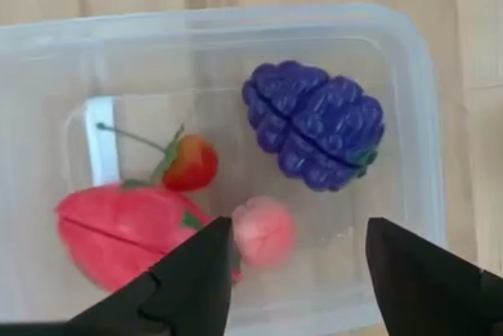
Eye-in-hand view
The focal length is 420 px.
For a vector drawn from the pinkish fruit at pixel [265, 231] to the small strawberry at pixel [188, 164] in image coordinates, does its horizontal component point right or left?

left

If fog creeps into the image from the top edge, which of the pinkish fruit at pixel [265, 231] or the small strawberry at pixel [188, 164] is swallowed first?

the small strawberry

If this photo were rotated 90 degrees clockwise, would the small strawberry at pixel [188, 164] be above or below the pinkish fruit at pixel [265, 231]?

above

